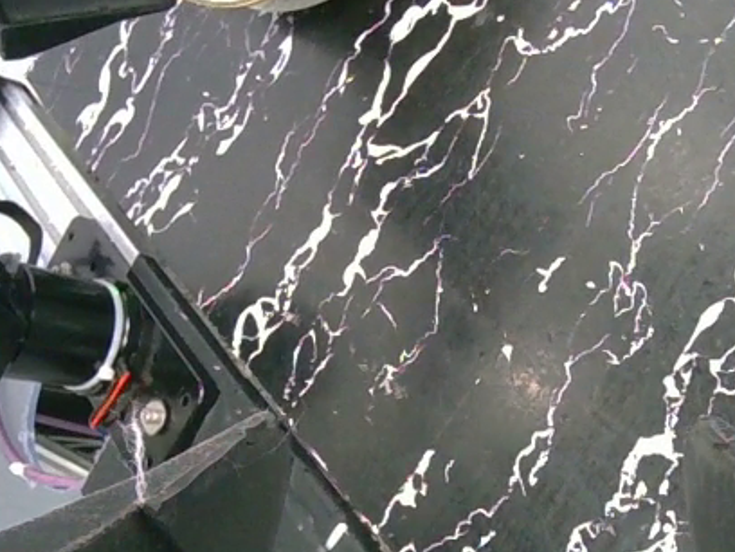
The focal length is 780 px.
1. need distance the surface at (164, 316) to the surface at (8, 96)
About 32.1 centimeters, straight-line.
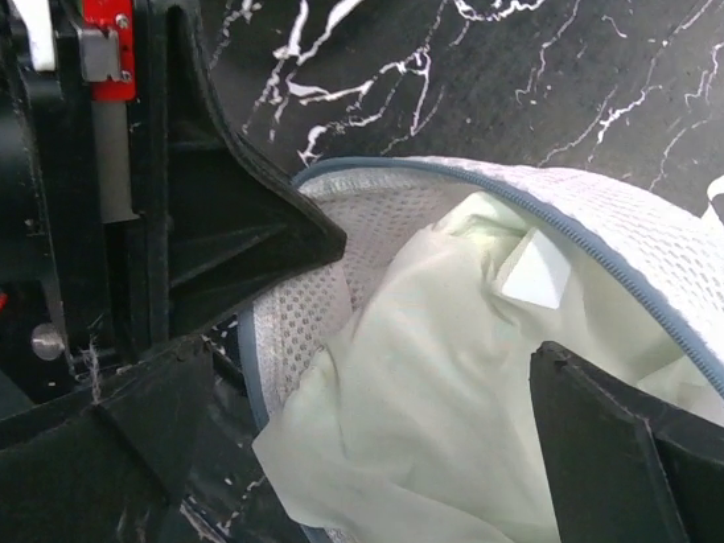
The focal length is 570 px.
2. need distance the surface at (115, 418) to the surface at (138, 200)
About 5.1 centimeters, straight-line.
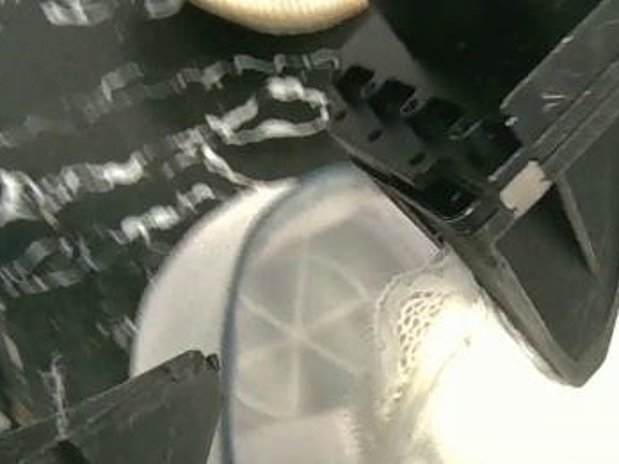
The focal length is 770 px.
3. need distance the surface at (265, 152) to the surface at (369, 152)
About 31.3 centimeters, straight-line.
